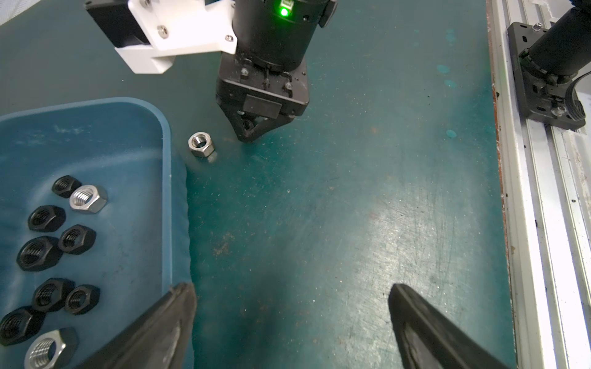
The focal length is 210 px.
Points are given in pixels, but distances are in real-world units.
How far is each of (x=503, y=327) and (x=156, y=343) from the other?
0.831 feet

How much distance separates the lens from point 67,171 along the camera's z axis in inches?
8.05

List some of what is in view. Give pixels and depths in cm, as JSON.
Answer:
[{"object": "shallow blue-grey plastic storage box", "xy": [166, 152], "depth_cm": 15.4}]

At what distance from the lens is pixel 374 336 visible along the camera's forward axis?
16.5 centimetres

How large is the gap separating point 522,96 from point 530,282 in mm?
225

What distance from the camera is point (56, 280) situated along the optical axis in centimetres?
16.1

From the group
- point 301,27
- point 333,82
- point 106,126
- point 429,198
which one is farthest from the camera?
point 333,82

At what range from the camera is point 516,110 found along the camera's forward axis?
270 millimetres

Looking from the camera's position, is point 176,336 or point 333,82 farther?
point 333,82

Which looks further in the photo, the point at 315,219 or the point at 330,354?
the point at 315,219

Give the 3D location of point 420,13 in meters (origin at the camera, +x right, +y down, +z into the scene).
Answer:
(0.223, -0.269, 0.357)

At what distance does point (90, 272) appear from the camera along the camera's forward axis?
17.3cm

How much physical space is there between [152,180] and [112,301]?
0.10 metres

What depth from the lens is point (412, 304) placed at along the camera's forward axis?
79mm

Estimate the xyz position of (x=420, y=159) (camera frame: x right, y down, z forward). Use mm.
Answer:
(146, -21, 235)

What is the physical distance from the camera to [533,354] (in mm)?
166

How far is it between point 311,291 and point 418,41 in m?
0.37

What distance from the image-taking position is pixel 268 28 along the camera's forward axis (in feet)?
0.43
